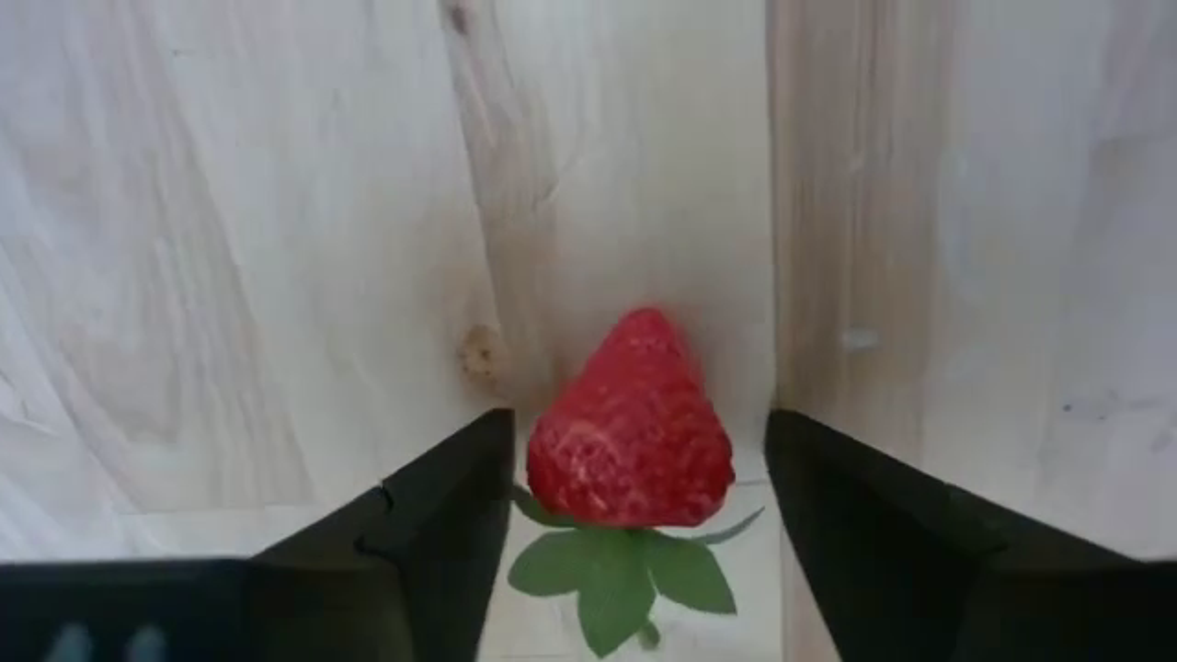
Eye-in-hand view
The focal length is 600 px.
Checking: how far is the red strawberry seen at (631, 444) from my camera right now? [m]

I'd say 0.086 meters.

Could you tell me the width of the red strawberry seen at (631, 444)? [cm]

It measures about 2.9 centimeters.

